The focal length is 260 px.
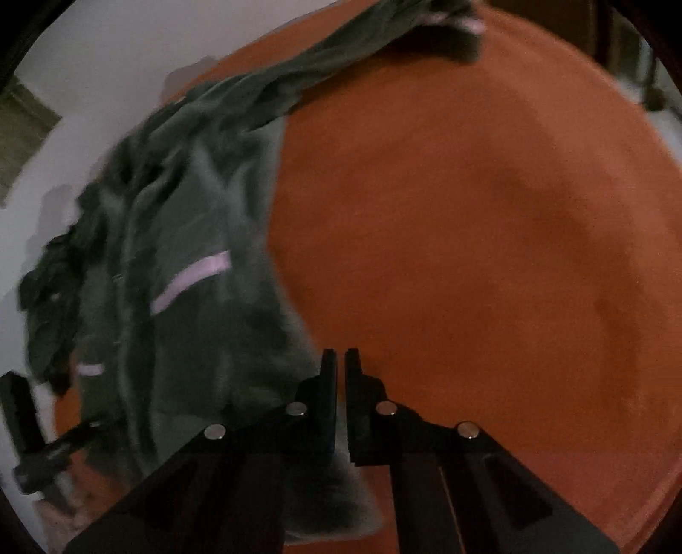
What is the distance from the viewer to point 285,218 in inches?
7.19

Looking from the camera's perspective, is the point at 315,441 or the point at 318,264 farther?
the point at 318,264

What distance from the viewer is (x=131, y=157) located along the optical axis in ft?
0.800

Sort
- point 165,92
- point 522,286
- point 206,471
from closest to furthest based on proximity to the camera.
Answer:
1. point 206,471
2. point 522,286
3. point 165,92

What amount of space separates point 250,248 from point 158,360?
11.2 cm

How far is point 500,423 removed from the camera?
9.8 cm

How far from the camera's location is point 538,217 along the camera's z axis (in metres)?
0.117

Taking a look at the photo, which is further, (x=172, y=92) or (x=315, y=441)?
(x=172, y=92)

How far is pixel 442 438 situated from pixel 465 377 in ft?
0.173

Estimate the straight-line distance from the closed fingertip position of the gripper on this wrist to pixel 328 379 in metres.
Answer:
0.030

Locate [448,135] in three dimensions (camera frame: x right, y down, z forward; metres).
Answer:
(0.078, -0.109, 0.154)

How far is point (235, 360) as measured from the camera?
146 millimetres

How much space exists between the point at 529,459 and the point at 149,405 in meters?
0.251

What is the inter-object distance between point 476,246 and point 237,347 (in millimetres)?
150

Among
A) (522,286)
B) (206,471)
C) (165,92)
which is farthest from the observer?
(165,92)

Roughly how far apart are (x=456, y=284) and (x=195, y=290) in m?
0.170

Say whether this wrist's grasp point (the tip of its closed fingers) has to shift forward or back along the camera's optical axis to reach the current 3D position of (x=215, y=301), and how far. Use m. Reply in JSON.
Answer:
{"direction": "forward", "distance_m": 0.035}

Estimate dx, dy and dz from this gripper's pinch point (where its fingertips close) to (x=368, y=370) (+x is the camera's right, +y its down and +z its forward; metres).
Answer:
(0.014, 0.007, 0.003)

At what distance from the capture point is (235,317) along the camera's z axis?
0.157m

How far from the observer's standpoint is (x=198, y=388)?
14.3 cm

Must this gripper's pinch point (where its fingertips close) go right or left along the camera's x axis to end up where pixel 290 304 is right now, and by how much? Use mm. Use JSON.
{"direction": "left", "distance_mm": 31}

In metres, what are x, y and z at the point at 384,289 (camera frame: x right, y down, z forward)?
(0.025, 0.001, 0.142)

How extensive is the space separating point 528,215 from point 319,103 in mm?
213

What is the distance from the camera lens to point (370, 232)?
0.508ft

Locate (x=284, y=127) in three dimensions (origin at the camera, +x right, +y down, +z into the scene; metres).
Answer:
(-0.053, -0.157, 0.220)

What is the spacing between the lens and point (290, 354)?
5.64 inches

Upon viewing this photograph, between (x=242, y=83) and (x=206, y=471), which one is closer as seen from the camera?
(x=206, y=471)
